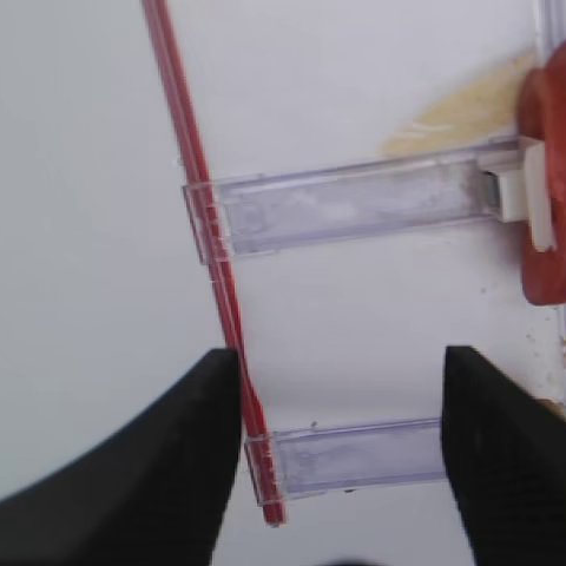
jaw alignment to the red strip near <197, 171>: 65 mm left / 9 mm up
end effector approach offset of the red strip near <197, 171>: 162 mm
